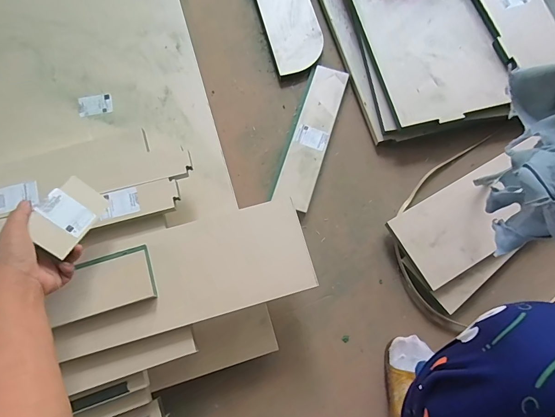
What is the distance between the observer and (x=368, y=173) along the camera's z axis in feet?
2.131

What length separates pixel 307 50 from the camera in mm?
699

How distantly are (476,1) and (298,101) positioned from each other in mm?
387

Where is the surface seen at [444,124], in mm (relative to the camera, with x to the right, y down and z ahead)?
(299, -150, 632)

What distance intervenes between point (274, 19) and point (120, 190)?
0.454 metres

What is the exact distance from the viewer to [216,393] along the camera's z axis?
558 mm

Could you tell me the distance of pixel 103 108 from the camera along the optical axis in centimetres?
64.0

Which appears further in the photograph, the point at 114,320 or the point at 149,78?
the point at 149,78

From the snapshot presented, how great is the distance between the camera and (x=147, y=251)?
51.0 centimetres

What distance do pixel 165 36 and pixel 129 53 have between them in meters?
0.074

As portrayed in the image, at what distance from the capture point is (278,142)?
669mm

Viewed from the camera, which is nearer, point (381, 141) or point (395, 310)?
point (395, 310)

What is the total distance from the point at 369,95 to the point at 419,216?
0.805ft

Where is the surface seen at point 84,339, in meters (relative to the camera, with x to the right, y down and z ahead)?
(-0.243, 0.165, 0.456)

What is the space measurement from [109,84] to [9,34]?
0.710 ft

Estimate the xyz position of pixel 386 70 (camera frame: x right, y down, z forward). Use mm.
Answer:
(198, -251, 646)

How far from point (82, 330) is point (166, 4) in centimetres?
59.6

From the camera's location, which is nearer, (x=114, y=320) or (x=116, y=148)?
(x=114, y=320)

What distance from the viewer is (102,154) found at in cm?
61.4

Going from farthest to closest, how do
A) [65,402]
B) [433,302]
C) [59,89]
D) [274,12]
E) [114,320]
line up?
[274,12], [59,89], [433,302], [114,320], [65,402]

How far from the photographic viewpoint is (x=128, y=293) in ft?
1.580

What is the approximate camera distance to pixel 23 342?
30.8 centimetres

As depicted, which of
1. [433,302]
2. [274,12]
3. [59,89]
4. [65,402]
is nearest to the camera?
[65,402]
